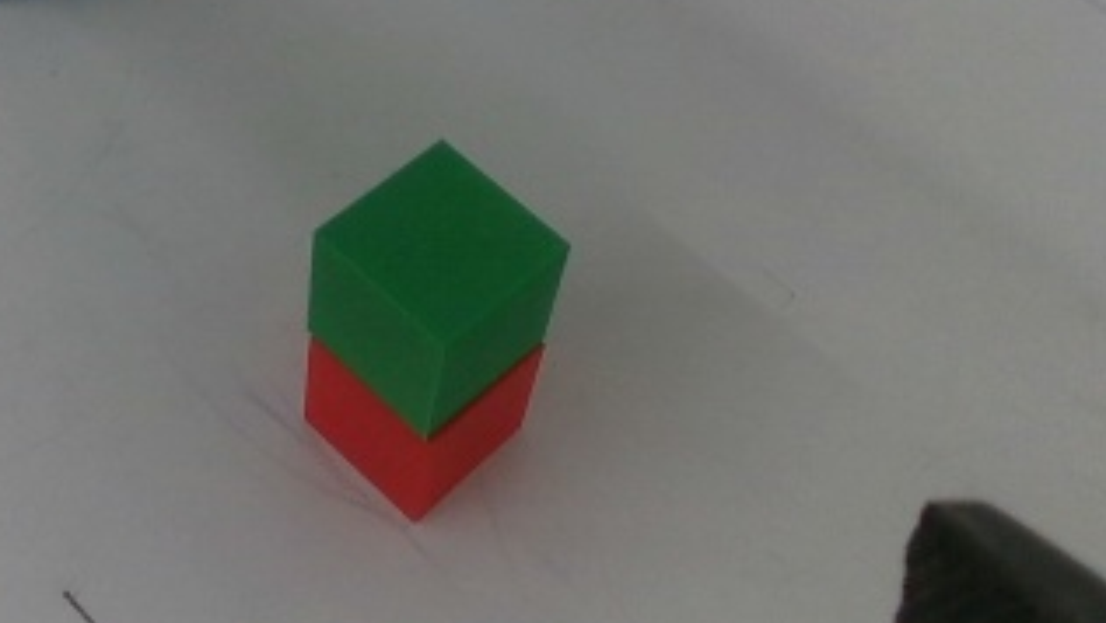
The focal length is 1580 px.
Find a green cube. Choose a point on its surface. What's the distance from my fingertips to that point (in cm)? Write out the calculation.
Where the fingertips would meet: pixel (431, 604), depth ≈ 11.9 cm
Green cube: pixel (439, 260), depth ≈ 41.5 cm
Ahead = object depth − fingertip depth = 41.5 − 11.9 = 29.6 cm
Right of the fingertips ≈ 1.8 cm
Down from the fingertips ≈ -1.1 cm
Distance = √(ahead² + right² + down²) = √(29.6² + 1.8² + (-1.1)²) = 29.7 cm
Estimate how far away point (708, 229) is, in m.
0.556
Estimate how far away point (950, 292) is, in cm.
54.9
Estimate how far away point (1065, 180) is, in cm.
57.8
